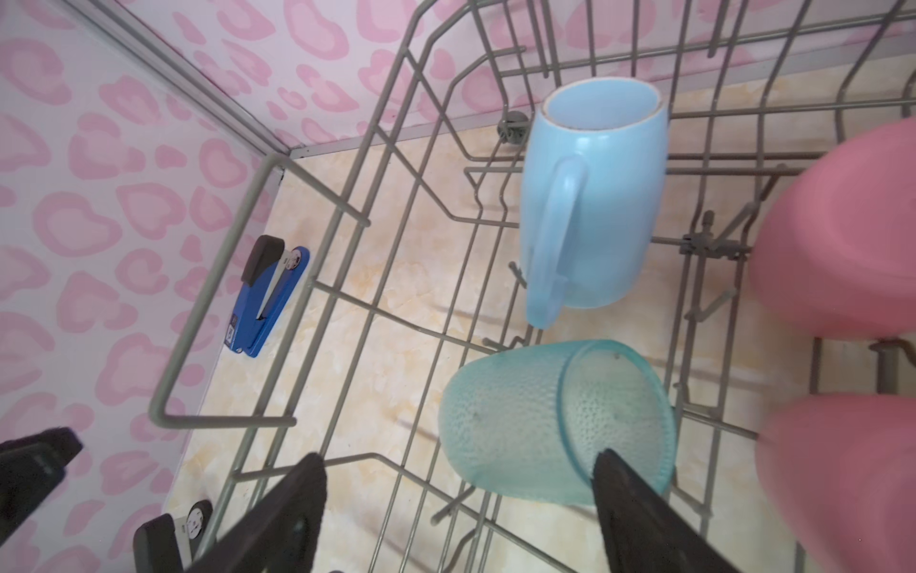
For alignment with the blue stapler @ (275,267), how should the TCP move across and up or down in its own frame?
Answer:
left by 23.3 cm, down by 7.8 cm
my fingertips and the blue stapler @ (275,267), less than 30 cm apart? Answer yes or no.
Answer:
no
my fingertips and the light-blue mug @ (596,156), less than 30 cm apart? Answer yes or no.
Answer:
yes
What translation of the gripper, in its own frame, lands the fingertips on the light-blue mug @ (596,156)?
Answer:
right by 6.6 cm, up by 7.2 cm, forward by 9.4 cm
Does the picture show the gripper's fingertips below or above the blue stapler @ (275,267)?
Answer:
below
